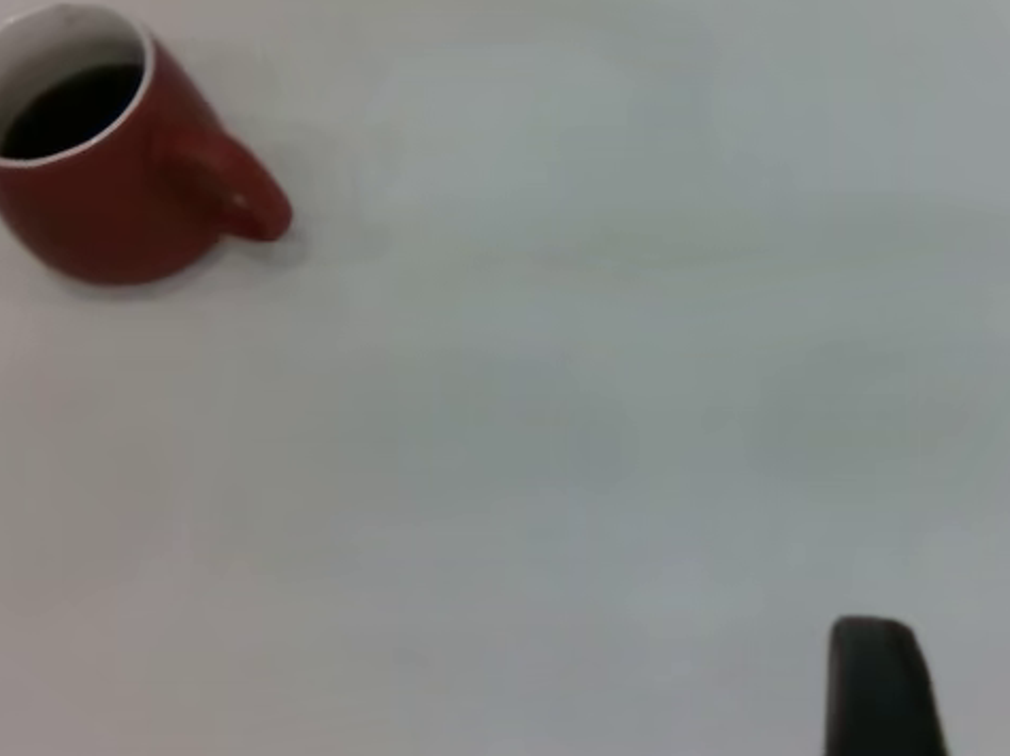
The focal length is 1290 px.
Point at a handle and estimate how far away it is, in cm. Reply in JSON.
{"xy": [214, 169], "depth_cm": 51.8}
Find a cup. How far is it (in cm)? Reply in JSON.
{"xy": [120, 179], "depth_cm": 51.0}
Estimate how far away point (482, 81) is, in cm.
61.3
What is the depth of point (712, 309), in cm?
55.2
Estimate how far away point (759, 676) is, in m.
0.48
